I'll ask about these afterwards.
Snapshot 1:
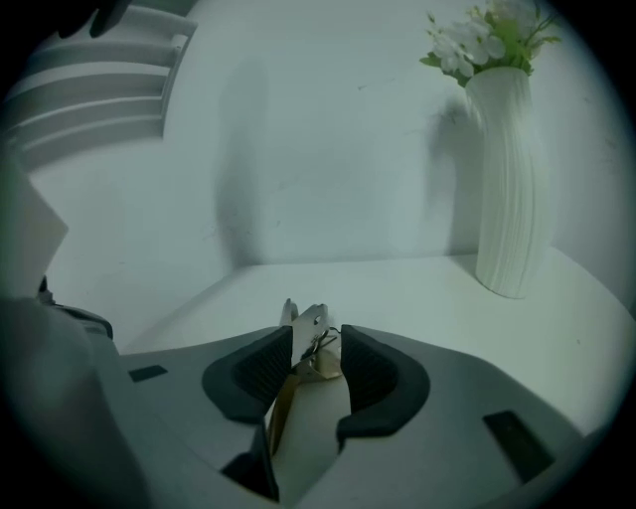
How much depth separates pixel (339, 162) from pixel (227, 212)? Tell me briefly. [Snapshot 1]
My estimate is 18.3 cm.
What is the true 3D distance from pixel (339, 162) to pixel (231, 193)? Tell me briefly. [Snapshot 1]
approx 31.8 cm
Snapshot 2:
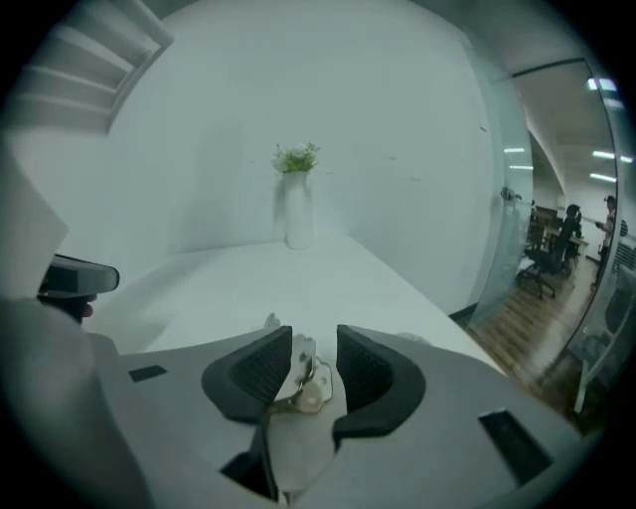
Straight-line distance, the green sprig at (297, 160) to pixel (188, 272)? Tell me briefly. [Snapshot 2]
About 44.6 cm apart.
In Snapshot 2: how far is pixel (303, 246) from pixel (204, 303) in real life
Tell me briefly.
Roughly 31.0 cm.
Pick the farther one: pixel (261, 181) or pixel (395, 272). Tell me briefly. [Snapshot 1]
I'd go with pixel (261, 181).
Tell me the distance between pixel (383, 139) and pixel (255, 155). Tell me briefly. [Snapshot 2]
It comes to 48.9 cm.
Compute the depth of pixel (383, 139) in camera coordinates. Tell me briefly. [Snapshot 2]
Roughly 48.1 cm from the viewpoint.
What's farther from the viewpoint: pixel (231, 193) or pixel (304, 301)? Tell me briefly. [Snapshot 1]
It's pixel (231, 193).
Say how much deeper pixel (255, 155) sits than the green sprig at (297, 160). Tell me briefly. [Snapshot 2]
It's 11.2 cm farther away.
